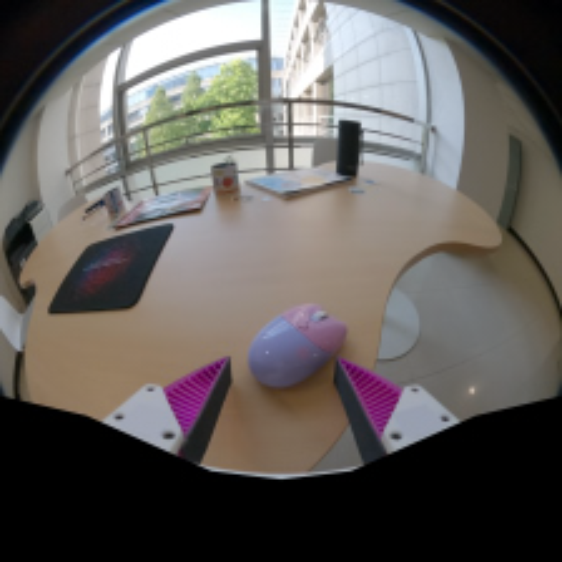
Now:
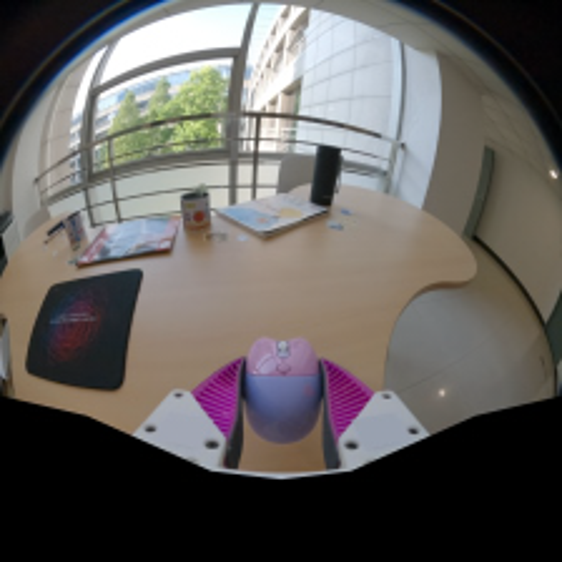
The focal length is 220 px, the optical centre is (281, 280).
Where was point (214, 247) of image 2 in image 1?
[241, 206]
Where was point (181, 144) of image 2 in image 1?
[219, 131]
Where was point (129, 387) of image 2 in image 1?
[142, 304]
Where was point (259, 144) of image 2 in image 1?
[293, 129]
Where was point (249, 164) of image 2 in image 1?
[285, 148]
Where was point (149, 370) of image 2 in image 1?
[163, 290]
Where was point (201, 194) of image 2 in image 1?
[229, 163]
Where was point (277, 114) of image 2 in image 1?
[307, 99]
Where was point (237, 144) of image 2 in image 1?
[271, 129]
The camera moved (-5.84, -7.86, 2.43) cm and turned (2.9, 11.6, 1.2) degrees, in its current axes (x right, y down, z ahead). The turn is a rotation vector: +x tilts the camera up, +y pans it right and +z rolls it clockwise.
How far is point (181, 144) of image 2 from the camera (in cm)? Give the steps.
In image 1: (219, 131)
Lens distortion: too large to triangulate
Depth by eye ≈ 140.4 cm
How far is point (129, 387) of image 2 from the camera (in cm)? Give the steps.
In image 1: (142, 304)
Lens distortion: too large to triangulate
Depth by eye ≈ 19.1 cm
